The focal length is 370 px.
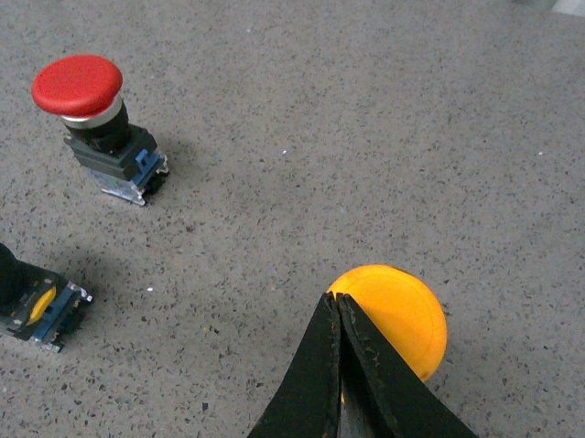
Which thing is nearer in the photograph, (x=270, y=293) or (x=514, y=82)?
(x=270, y=293)

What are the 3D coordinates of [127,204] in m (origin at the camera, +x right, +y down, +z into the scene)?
(-0.101, -0.009, 0.223)

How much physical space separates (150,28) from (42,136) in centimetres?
14.2

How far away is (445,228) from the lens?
217 mm

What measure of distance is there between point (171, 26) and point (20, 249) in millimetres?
232

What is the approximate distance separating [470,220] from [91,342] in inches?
8.66

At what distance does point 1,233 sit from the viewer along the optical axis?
0.688ft

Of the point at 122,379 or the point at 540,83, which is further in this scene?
the point at 540,83

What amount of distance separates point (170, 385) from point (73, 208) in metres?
0.12

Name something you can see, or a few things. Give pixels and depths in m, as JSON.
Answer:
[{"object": "yellow button", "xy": [403, 315], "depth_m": 0.107}]

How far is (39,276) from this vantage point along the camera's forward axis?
6.03 inches

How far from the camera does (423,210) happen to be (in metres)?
0.22

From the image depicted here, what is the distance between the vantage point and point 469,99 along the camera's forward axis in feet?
0.92

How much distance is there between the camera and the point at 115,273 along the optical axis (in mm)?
198

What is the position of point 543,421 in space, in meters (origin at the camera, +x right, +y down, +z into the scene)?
(0.114, 0.092, 0.163)

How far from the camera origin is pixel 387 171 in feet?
0.79

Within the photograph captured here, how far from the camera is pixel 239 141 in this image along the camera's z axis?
252 mm

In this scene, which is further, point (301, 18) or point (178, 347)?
point (301, 18)
